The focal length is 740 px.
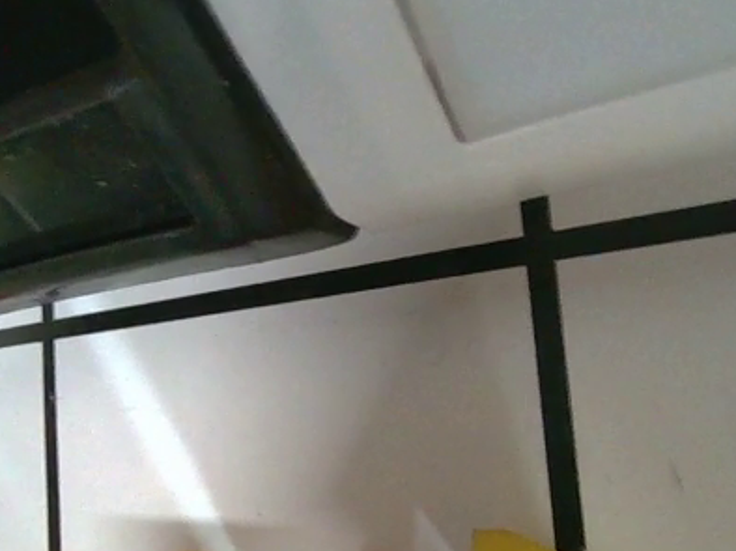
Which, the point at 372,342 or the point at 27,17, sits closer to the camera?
the point at 372,342

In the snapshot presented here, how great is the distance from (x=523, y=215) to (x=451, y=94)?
0.129 ft

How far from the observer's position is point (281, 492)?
4.51 inches

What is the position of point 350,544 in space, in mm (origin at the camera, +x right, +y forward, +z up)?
(-3, 108, -40)

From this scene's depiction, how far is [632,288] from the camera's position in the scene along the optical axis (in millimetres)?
94

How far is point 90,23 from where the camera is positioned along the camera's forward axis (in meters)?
0.14

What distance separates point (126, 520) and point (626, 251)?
9.7cm

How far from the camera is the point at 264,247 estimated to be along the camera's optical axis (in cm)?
8.5

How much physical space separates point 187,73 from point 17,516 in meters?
0.12

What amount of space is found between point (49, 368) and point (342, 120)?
0.10 m

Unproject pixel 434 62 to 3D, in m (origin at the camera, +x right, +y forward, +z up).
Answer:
(0.005, 0.064, 0.018)

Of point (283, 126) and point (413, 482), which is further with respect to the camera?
point (413, 482)

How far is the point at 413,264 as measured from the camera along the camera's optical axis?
108 millimetres

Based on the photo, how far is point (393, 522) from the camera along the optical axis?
10.5 cm

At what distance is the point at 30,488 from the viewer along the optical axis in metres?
0.14

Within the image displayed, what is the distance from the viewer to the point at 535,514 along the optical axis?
3.77 inches

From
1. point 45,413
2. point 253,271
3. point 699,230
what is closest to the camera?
point 699,230

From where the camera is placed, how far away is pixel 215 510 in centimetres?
12.0

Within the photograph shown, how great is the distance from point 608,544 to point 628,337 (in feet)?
0.08

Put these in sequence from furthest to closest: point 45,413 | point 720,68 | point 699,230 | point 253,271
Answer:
point 45,413 → point 253,271 → point 699,230 → point 720,68

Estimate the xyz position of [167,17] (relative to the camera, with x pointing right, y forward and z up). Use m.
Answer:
(-0.018, 0.065, 0.023)

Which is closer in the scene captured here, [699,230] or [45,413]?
[699,230]

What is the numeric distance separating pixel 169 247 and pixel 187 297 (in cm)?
4.2
